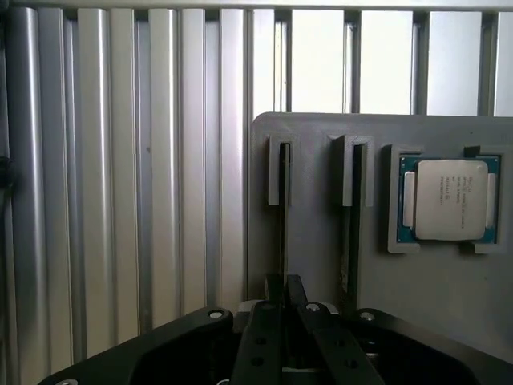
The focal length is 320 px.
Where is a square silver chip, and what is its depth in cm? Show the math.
Pixel: (451, 184)
Edges: (449, 239), (453, 159)
Span in the image = √((453 − 449)² + (239 − 159)²) = 80 px
Real span ≈ 4.2 cm
Distance from the camera = focal length × real span ÷ span in the image = 320 × 4.2 ÷ 80 = 16.8 cm
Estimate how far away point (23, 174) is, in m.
0.181
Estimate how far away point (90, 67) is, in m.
0.180
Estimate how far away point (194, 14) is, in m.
0.179
